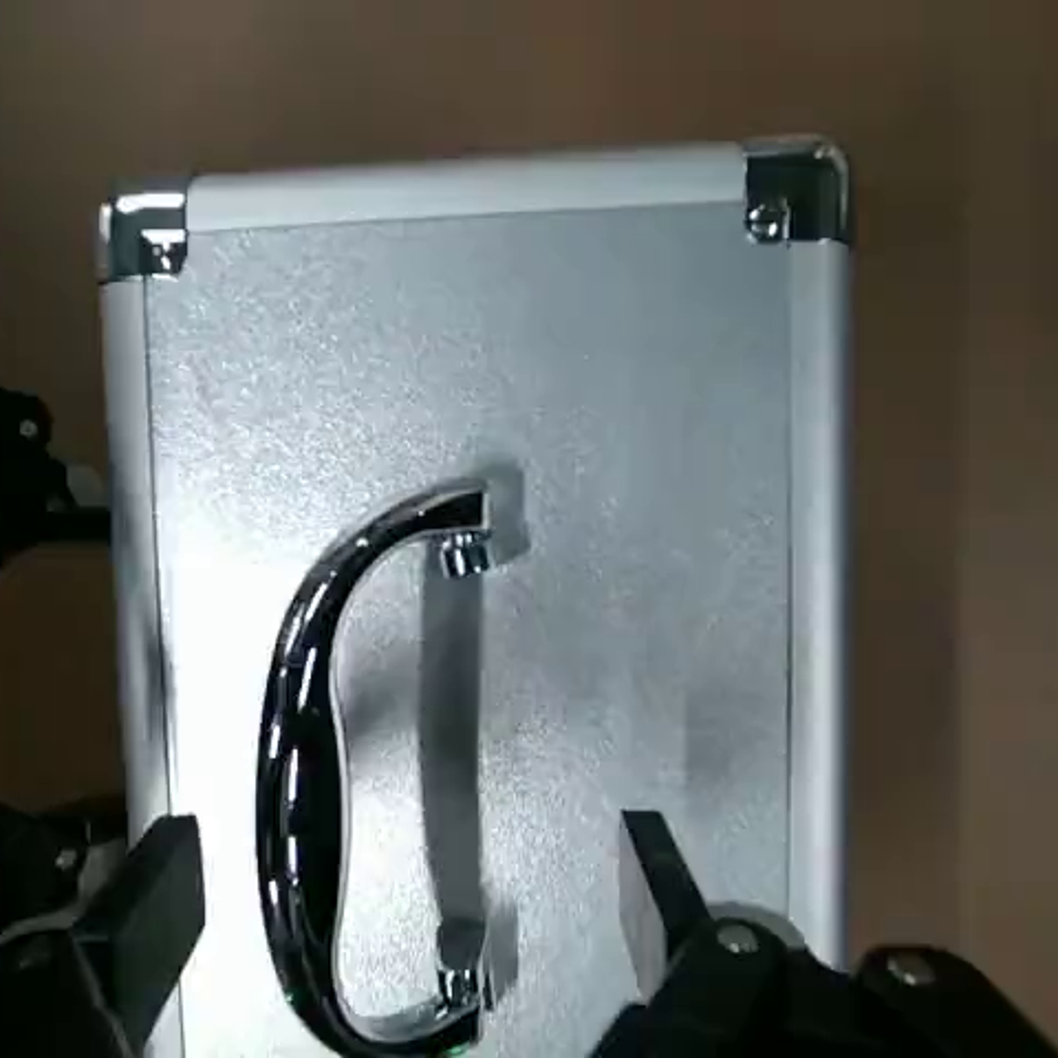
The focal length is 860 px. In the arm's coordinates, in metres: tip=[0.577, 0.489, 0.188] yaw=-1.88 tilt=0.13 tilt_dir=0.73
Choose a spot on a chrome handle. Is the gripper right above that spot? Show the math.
Chrome handle: pixel (300, 772)
Going straight down, the gripper lands at: (438, 781)
Gap right in the picture ≈ -0.019 m
Gap up in the picture ≈ 0.013 m
Picture right, in the arm's axes = (cos(yaw), sin(yaw)) = (cos(-1.88), sin(-1.88)) = (-0.304, -0.953)
Picture up, in the arm's axes = (-sin(yaw), cos(yaw)) = (0.953, -0.304)
Move = gap right · picture right + gap up · picture up = -0.019 · (-0.304, -0.953) + 0.013 · (0.953, -0.304) = (0.018, 0.014) m
Goal = tip + move = (0.577, 0.489) + (0.018, 0.014) = (0.595, 0.503) m
Distance to move = √(0.018² + 0.014²) = 0.023 m
Lined up (within 0.02 m)? 0.023 ≥ 0.02, so no
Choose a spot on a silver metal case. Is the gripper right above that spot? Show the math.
Silver metal case: pixel (605, 336)
Going straight down, the gripper lands at: (438, 781)
Gap right in the picture ≈ 0.035 m
Gap up in the picture ≈ 0.093 m
Picture right, in the arm's axes = (cos(yaw), sin(yaw)) = (cos(-1.88), sin(-1.88)) = (-0.304, -0.953)
Picture up, in the arm's axes = (-sin(yaw), cos(yaw)) = (0.953, -0.304)
Move = gap right · picture right + gap up · picture up = 0.035 · (-0.304, -0.953) + 0.093 · (0.953, -0.304) = (0.078, -0.062) m
Goal = tip + move = (0.577, 0.489) + (0.078, -0.062) = (0.655, 0.427) m
Distance to move = √(0.078² + (-0.062)²) = 0.100 m
Lined up (within 0.02 m)? 0.100 ≥ 0.02, so no
